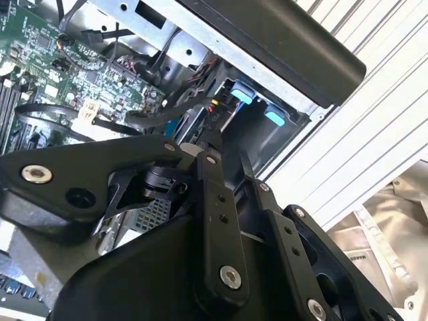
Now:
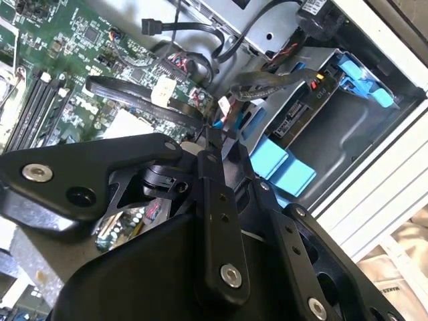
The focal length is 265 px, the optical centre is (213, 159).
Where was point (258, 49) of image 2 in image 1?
[181, 64]
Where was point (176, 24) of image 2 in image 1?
[117, 31]
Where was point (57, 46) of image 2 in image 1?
[14, 53]
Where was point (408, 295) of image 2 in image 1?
[372, 263]
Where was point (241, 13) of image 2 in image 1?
[159, 32]
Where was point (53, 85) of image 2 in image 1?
[17, 89]
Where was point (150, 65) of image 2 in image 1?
[102, 68]
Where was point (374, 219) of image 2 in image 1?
[334, 199]
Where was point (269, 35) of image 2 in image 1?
[189, 51]
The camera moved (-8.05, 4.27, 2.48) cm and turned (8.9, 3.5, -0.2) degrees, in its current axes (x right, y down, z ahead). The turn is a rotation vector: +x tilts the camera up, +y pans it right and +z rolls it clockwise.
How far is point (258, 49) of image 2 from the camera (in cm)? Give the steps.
In image 1: (181, 64)
Lens distortion: small
With the camera's turn undone = (181, 64) rotated by (-8.9, -3.5, 0.2) degrees = (166, 108)
Disparity in x = 166 - 258 = -92 px
Pixels from centre = 166 - 213 = -47 px
Depth = (focal length × move right - pixels from centre × move ahead) / disparity = (265 × (-8.05) - (-47) × 2.48) / (-92) = (-2133.25 - (-116.56)) / (-92) = -2016.69 / (-92) = 21.9 cm
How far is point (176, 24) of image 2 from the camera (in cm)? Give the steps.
In image 1: (117, 31)
Lens distortion: small
With the camera's turn undone = (117, 31) rotated by (-8.9, -3.5, 0.2) degrees = (105, 76)
Disparity in x = 105 - 176 = -71 px
Pixels from centre = 105 - 213 = -108 px
Depth = (focal length × move right - pixels from centre × move ahead) / disparity = (265 × (-8.05) - (-108) × 2.48) / (-71) = (-2133.25 - (-267.84)) / (-71) = -1865.41 / (-71) = 26.3 cm
